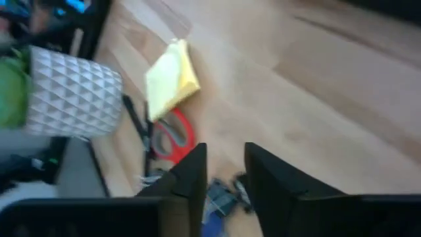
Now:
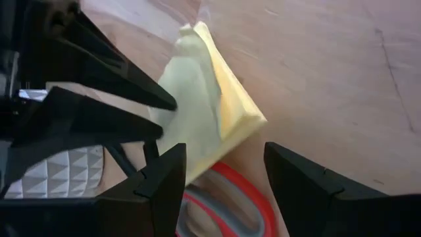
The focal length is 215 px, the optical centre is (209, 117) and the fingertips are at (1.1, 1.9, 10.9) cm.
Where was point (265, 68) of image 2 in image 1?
[206, 68]
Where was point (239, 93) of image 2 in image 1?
[188, 74]
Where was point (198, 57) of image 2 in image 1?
[176, 54]
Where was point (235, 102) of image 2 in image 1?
[186, 76]
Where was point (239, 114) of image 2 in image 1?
[187, 81]
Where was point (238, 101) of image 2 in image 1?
[188, 75]
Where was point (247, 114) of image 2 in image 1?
[190, 81]
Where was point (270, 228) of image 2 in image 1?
[190, 140]
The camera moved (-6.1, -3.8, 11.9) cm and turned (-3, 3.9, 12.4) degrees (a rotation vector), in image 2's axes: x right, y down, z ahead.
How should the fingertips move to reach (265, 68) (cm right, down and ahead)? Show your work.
Same point in image 1: (206, 68)
Lens distortion: small
Without the rotation = (206, 68) rotated by (3, -3.9, -12.4) degrees = (179, 59)
Disparity in x = 179 − 265 = -86 px
Pixels from centre = 179 − 209 = -30 px
Depth = (focal length × move right − pixels from centre × move ahead) ÷ disparity = (215 × (-6.1) − (-30) × 11.9) ÷ (-86) = (-1311.5 − (-357)) ÷ (-86) = -954.5 ÷ (-86) = 11.1 cm
Right of the camera = (x − centre x) × depth ÷ focal length = (265 − 209) × 11.1 ÷ 215 = 2.9 cm
Down from the camera = (y − centre y) × depth ÷ focal length = (68 − 117) × 11.1 ÷ 215 = -2.5 cm
Offset = (right, down, depth) − fingertips = (2.9, -2.5, 11.1) − (1.1, 1.9, 10.9) = (1.8, -4.4, 0.2) cm
Between the fingers? no
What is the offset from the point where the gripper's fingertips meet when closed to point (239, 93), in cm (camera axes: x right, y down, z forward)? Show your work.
Same point in image 1: (188, 74)
Lens distortion: small
Without the rotation = (188, 74) rotated by (3, -3.9, -12.4) degrees = (163, 69)
Disparity in x = 163 − 239 = -76 px
Pixels from centre = 163 − 209 = -46 px
Depth = (focal length × move right − pixels from centre × move ahead) ÷ disparity = (215 × (-6.1) − (-46) × 11.9) ÷ (-76) = (-1311.5 − (-547.4)) ÷ (-76) = -764.1 ÷ (-76) = 10.1 cm
Right of the camera = (x − centre x) × depth ÷ focal length = (239 − 209) × 10.1 ÷ 215 = 1.4 cm
Down from the camera = (y − centre y) × depth ÷ focal length = (93 − 117) × 10.1 ÷ 215 = -1.1 cm
Offset = (right, down, depth) − fingertips = (1.4, -1.1, 10.1) − (1.1, 1.9, 10.9) = (0.3, -3.0, -0.8) cm
Between the fingers? no
